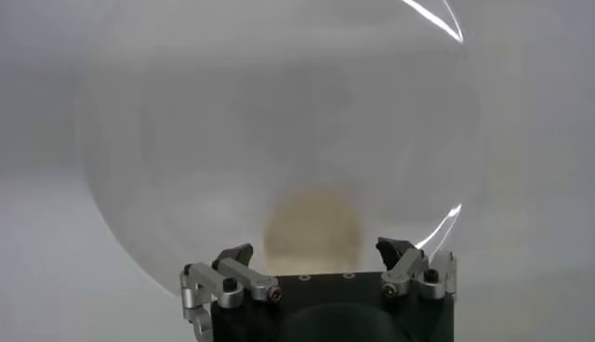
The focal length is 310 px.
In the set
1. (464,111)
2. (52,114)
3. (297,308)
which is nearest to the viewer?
(297,308)

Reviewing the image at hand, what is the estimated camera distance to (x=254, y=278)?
0.154 meters

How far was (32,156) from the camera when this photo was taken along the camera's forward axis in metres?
0.220

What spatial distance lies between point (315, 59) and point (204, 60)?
0.286ft

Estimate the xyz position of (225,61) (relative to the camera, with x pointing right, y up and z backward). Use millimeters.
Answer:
(-58, 90, -238)

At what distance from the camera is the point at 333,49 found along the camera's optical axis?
25.1 centimetres

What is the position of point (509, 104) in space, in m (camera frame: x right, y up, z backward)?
(0.194, 0.067, -0.280)

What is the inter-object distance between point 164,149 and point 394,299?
0.626 feet

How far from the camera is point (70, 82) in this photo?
0.728ft

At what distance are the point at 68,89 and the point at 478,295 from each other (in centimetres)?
38.3

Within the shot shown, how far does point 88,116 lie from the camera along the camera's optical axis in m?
0.225

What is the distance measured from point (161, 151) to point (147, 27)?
92 millimetres

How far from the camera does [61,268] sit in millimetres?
227

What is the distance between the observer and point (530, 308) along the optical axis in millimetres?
291

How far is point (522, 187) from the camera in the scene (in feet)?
0.937

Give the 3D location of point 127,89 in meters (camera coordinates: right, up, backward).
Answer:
(-0.128, 0.065, -0.227)

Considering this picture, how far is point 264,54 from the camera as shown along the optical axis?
24.2cm

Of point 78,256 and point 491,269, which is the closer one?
point 78,256

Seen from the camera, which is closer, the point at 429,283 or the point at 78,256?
the point at 429,283

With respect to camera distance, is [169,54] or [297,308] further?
[169,54]

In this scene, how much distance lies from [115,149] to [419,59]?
0.257 meters

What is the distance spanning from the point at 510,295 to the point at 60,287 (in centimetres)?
38.6

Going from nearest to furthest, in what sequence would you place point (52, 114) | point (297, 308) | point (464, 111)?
point (297, 308)
point (52, 114)
point (464, 111)
